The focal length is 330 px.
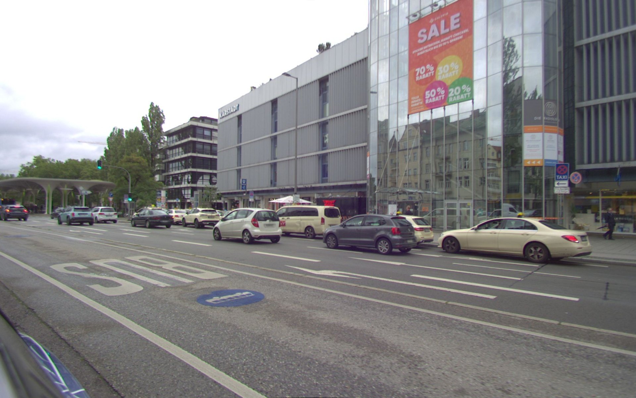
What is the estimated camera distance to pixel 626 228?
21.3 meters

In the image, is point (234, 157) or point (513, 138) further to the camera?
point (234, 157)

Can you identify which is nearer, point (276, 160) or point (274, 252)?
point (274, 252)

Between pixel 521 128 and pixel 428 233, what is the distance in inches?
489

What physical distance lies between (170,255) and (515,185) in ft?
61.2

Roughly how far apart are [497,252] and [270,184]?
137 feet

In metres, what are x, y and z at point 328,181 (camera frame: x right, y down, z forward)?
(1.84, -1.88, 39.87)

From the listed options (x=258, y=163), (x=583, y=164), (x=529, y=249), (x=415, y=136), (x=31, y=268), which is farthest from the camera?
(x=258, y=163)

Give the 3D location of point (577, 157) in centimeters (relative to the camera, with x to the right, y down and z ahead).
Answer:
(1717, -255, 2148)

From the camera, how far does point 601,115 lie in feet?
67.6

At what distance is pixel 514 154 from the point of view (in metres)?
22.8

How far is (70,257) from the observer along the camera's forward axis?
9292 millimetres

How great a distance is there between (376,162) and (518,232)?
1633 cm

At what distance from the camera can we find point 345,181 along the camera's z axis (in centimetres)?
3757

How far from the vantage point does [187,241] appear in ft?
53.8

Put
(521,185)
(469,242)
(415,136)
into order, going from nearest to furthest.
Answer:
(469,242), (521,185), (415,136)

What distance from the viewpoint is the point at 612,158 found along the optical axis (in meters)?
20.4

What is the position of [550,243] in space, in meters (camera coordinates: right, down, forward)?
(7.39, 1.38, 10.30)

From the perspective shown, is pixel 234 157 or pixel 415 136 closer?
pixel 415 136

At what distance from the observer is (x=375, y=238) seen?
11.9m

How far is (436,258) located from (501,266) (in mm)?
2031

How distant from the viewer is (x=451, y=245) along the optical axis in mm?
12939

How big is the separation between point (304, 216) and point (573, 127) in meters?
18.6
